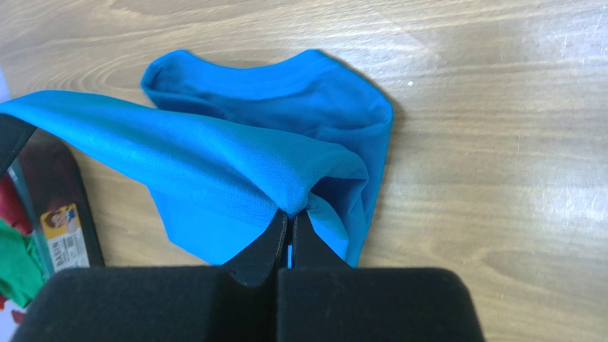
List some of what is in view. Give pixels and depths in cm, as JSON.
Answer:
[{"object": "teal-blue t-shirt", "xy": [235, 164], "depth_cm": 16.6}]

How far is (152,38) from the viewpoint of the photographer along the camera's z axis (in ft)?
1.03

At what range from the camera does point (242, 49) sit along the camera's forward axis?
0.867 ft

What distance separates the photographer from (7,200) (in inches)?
15.49

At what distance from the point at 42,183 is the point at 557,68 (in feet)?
1.90

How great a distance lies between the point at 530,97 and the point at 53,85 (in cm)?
57.2

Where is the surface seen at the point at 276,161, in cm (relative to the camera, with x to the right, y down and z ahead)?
(-1.4, -0.6, 15.6)

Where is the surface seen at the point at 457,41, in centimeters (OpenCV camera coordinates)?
(9.1, -7.9, 18.4)

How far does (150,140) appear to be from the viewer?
0.18 m

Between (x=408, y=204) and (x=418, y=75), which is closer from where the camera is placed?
(x=418, y=75)

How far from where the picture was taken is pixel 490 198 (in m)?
0.20

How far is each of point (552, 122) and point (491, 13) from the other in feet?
0.23

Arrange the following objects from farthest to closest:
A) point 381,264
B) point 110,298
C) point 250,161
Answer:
point 381,264 → point 250,161 → point 110,298

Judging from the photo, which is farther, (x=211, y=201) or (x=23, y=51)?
(x=23, y=51)

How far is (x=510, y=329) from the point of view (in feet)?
0.71

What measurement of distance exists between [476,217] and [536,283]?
0.06 meters

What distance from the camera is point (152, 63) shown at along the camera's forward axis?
0.984 ft

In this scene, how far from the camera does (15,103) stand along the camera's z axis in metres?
0.21
